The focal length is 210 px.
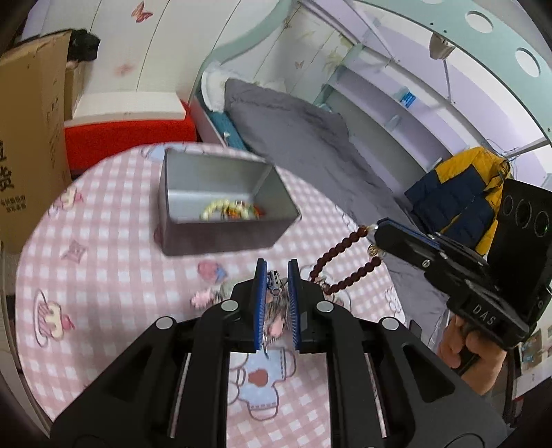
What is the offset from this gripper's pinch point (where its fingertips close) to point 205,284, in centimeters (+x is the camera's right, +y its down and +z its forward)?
(-7.3, 3.9, 7.1)

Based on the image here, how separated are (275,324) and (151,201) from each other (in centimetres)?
20.1

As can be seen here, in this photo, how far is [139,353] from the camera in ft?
0.156

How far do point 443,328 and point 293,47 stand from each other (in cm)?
194.3

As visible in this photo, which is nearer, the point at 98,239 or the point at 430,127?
the point at 98,239

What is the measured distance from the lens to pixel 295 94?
1.628 m

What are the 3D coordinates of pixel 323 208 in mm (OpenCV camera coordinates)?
(86, -7, 400)

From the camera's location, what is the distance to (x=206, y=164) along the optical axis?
23.7 cm

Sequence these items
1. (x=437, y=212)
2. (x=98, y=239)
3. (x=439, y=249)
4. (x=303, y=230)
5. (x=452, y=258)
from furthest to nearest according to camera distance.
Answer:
1. (x=437, y=212)
2. (x=303, y=230)
3. (x=98, y=239)
4. (x=452, y=258)
5. (x=439, y=249)

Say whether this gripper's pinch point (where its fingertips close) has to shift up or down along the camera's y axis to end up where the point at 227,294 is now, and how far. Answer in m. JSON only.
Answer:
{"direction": "down", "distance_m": 0.050}

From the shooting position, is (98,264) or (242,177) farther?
(242,177)

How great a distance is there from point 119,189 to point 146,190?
3.7 centimetres

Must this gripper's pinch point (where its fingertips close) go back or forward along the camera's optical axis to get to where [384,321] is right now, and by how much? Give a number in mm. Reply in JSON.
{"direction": "back", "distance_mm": 64}

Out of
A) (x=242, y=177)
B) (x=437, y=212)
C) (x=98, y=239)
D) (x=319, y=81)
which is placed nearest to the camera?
(x=98, y=239)

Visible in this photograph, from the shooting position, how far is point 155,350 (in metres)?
0.050

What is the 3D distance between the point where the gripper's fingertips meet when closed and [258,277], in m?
0.033

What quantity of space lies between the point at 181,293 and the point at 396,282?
787 millimetres

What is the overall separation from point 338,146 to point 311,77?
768mm

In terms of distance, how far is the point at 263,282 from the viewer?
96 mm

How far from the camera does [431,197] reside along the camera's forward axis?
3.539 ft

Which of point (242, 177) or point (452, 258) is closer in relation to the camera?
point (452, 258)

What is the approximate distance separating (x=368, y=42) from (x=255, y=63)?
1.073m

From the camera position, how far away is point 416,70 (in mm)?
1119

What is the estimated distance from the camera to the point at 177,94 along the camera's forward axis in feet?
3.624

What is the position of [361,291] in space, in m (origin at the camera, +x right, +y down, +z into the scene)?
(0.132, 0.125, 0.302)

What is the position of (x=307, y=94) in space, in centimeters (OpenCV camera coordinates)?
(26.6, -105.3, 168.2)

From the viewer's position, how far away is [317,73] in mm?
1529
